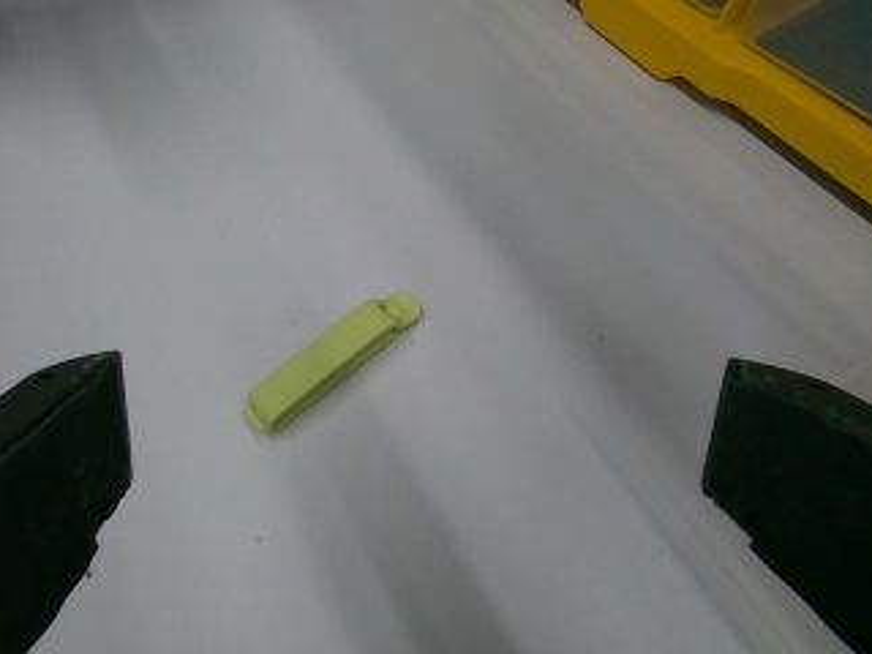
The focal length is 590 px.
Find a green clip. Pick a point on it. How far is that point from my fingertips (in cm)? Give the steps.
Where the fingertips would meet: at (403, 361), depth ≈ 11.2 cm
Green clip: at (331, 363), depth ≈ 19.0 cm
Forward = object depth − fingertip depth = 19.0 − 11.2 = 7.8 cm
Right of the fingertips ≈ -1.7 cm
Down from the fingertips ≈ 0.5 cm
Total distance = √(forward² + right² + down²) = √(7.8² + (-1.7)² + 0.5²) = 8.0 cm
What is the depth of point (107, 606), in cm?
17.1
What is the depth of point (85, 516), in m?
0.078
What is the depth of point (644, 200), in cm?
22.1
